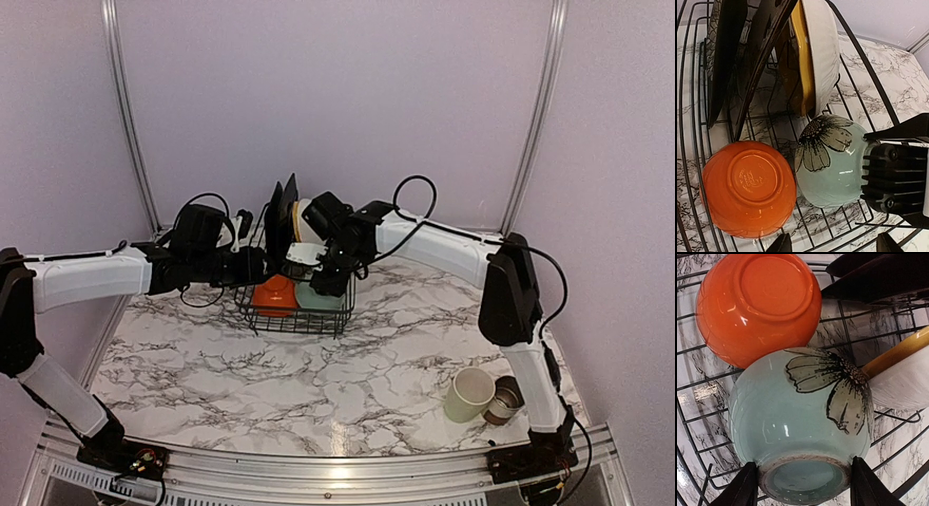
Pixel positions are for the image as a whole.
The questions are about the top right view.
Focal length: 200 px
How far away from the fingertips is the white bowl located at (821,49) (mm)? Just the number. 162
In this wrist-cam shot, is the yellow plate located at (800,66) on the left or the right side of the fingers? left
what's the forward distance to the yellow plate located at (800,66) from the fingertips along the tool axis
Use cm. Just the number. 12.1
